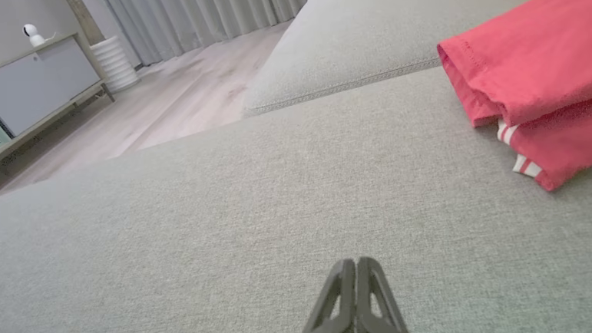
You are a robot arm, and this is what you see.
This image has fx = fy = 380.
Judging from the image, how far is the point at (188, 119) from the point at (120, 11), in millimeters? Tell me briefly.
Between the point at (188, 119) and the point at (120, 11), the distance is 2534 millimeters.
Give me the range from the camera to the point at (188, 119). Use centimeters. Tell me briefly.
From the lens, the point at (188, 119) is about 207.8 centimeters away.
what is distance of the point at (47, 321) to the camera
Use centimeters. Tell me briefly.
From the lens, the point at (47, 321) is about 25.7 centimeters away.
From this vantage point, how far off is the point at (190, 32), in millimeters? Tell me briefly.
The distance between the lens and the point at (190, 32) is 4042 millimeters.
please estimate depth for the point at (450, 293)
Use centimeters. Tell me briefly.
From where the picture was taken, the point at (450, 293) is about 16.3 centimeters away.
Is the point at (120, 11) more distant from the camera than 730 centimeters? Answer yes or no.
No.
